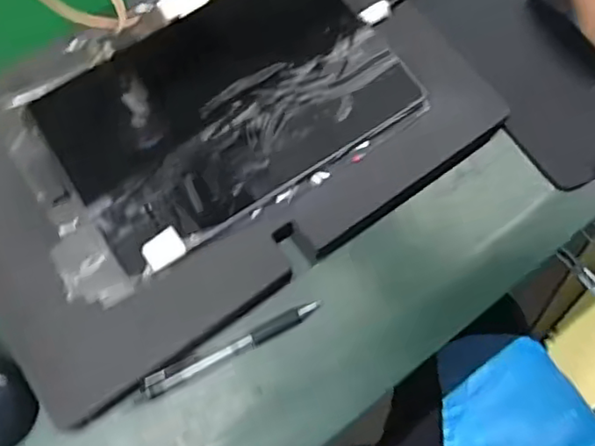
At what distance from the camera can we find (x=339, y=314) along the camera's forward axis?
0.450m

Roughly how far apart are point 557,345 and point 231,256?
692 millimetres

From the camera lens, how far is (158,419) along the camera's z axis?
1.372ft

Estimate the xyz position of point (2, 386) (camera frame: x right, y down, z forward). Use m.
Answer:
(-0.195, 0.108, 0.411)

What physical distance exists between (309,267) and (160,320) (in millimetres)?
111

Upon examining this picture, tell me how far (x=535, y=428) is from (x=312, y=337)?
11.68 inches

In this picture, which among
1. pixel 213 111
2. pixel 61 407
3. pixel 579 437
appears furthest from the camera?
pixel 579 437

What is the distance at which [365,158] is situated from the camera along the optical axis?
1.494ft

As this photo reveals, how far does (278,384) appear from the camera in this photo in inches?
16.86

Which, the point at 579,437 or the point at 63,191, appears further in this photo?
the point at 579,437

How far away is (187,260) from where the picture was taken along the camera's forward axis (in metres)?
0.425

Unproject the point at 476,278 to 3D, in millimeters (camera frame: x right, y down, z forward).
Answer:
(133, 41, 467)

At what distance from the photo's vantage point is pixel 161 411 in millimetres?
420

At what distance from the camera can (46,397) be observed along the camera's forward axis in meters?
0.405

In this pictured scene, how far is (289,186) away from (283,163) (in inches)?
0.67

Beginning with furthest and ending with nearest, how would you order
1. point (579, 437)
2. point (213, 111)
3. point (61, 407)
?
point (579, 437) > point (213, 111) > point (61, 407)

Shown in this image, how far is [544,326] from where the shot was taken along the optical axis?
96.2 centimetres

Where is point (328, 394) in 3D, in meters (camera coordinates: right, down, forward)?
(0.021, 0.117, 0.430)

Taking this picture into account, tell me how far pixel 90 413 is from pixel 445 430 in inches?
13.49

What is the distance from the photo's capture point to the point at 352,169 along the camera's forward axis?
1.490 ft

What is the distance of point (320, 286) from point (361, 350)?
0.174ft

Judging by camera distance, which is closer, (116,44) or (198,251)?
(198,251)

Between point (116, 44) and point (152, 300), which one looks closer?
point (152, 300)
